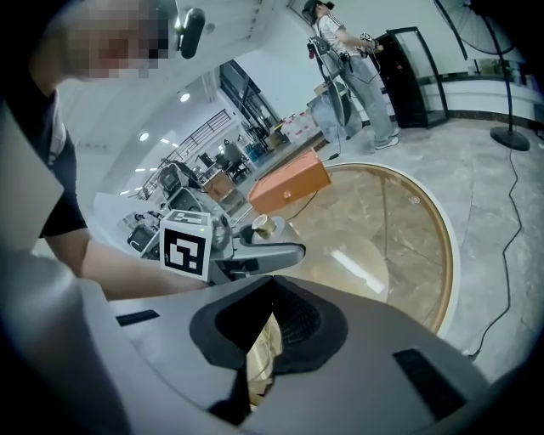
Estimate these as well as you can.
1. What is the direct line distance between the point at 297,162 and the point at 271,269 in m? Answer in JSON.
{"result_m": 0.34}
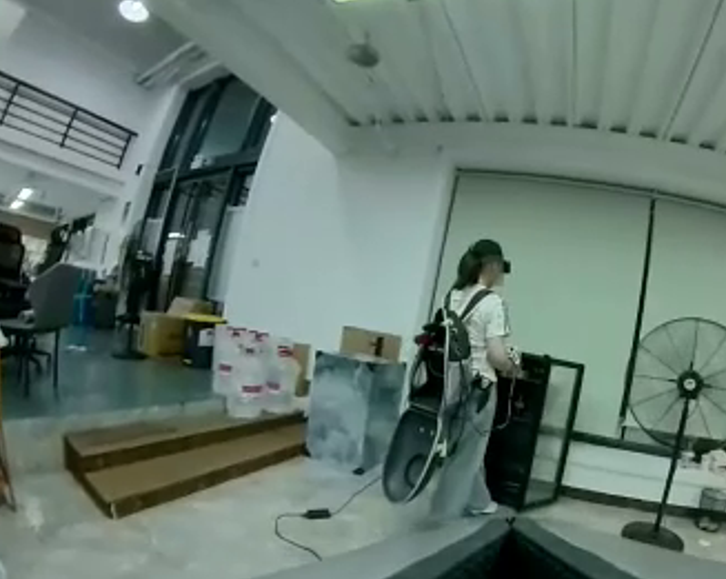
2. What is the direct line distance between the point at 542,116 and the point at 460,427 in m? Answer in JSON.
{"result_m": 2.44}
